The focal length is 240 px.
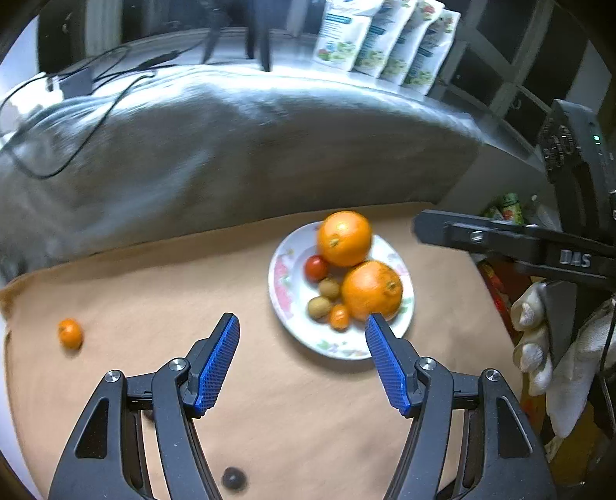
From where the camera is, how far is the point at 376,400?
22.0 cm

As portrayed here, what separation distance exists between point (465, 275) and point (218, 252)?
40.4cm

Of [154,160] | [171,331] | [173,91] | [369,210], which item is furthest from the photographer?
[369,210]

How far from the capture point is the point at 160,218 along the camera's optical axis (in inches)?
8.37

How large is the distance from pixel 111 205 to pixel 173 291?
121 mm

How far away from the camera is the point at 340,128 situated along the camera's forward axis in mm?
228

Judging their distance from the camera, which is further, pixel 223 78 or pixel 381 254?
pixel 381 254

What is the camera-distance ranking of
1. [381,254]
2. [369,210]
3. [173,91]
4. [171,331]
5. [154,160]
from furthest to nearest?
[369,210] > [381,254] > [171,331] > [154,160] > [173,91]

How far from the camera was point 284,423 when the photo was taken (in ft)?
0.629

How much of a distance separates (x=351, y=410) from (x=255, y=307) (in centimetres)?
15.7

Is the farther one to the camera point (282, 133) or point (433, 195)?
point (433, 195)

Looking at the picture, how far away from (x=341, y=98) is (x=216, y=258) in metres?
0.230

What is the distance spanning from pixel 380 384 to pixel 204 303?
0.220 m

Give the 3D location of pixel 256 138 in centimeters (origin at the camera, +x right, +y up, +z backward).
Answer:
(-4.6, 10.1, -19.6)

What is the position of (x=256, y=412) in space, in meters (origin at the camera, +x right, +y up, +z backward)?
(-0.050, -0.161, -0.193)

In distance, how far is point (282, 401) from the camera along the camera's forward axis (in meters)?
0.205

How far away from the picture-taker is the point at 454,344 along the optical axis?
28.0cm

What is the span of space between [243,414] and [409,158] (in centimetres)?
37.9

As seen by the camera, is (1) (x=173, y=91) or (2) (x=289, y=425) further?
(2) (x=289, y=425)

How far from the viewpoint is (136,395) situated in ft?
0.174

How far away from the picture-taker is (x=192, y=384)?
0.062 metres

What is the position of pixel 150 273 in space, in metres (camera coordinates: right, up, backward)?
(-0.191, -0.027, -0.243)

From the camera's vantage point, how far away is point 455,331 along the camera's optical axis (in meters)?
0.293
